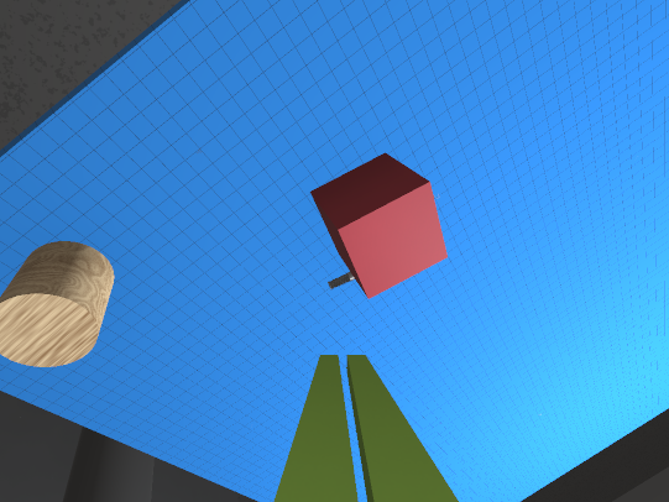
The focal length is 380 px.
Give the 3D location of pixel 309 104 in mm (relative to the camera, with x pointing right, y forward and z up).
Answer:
(-13, 184, 72)

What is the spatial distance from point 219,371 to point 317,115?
17.7cm

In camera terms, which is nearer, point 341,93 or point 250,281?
point 341,93

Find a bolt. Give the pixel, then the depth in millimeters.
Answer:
[340,280], 237 millimeters

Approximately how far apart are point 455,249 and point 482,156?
6.5 cm

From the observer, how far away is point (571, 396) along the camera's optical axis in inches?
17.38

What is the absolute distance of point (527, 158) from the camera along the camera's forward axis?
0.806 ft

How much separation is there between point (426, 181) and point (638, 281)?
310mm

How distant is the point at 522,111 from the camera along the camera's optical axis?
227 mm

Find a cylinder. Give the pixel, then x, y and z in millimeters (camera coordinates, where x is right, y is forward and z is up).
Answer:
(52, 306), at (-115, 146, -22)

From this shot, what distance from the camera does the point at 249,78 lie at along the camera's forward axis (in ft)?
0.56

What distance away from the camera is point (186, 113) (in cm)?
16.8

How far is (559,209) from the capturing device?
27.9 cm

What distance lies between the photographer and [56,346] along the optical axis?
0.16 metres

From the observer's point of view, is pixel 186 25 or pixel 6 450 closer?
pixel 186 25

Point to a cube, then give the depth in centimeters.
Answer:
(382, 223), 17.5 centimeters

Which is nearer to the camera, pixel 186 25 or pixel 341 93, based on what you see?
pixel 186 25

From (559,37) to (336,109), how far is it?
0.13 metres

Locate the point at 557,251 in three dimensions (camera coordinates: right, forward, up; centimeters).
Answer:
(17.3, 30.2, -0.1)

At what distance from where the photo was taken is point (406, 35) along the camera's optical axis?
18.3 cm
